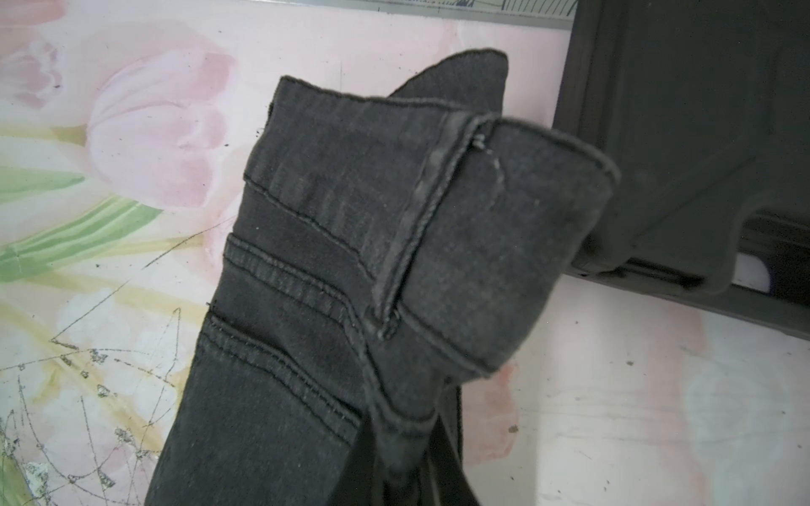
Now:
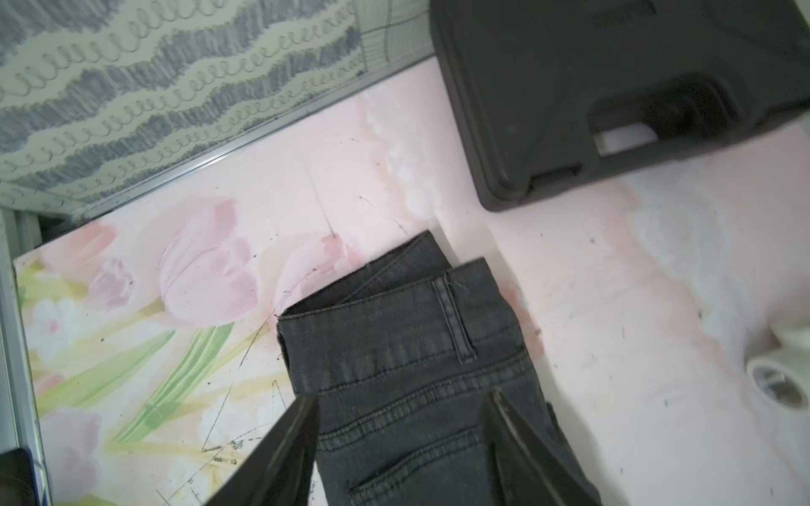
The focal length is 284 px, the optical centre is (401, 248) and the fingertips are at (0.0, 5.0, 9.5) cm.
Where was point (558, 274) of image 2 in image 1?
[570, 379]
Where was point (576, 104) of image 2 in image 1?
[741, 199]
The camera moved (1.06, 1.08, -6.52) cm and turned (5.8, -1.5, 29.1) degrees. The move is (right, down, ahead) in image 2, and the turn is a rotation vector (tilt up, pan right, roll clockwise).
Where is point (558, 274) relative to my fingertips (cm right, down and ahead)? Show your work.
In image 1: (570, 379)
Lens distortion: small
With the camera's turn undone = (570, 379) rotated by (-5.8, 1.5, -29.1) degrees = (639, 308)
Shift in x = 639 - 558 = 81 px
Pixels from centre = 639 - 401 = 238 px
Depth = (focal length * move right - pixels from centre * move ahead) / shift = (284 * 1.06 - 238 * (-6.52)) / 81 = (301.04 - (-1551.76)) / 81 = 1852.8 / 81 = 22.9 cm
Right of the camera = (x - centre x) * depth / focal length = (558 - 401) * 22.9 / 284 = 12.7 cm
Down from the camera = (y - centre y) * depth / focal length = (274 - 248) * 22.9 / 284 = 2.1 cm
From the fingertips = (right, down, depth) - fingertips = (12.7, 2.1, 22.9) - (0.0, 5.0, 9.5) = (12.7, -2.9, 13.4) cm
Between the fingers? no
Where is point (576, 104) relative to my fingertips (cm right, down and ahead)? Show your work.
In image 1: (741, 199)
Lens distortion: small
With the camera's turn undone = (741, 199) rotated by (-5.8, 1.5, -29.1) degrees = (685, 68)
Shift in x = 685 - 576 = 109 px
Pixels from centre = 685 - 401 = 284 px
Depth = (focal length * move right - pixels from centre * move ahead) / shift = (284 * 1.06 - 284 * (-6.52)) / 109 = (301.04 - (-1851.68)) / 109 = 2152.72 / 109 = 19.7 cm
Right of the camera: about 12.2 cm
Down from the camera: about -9.3 cm
From the fingertips = (right, down, depth) - fingertips = (12.2, -9.3, 19.7) - (0.0, 5.0, 9.5) = (12.2, -14.3, 10.2) cm
Between the fingers? no
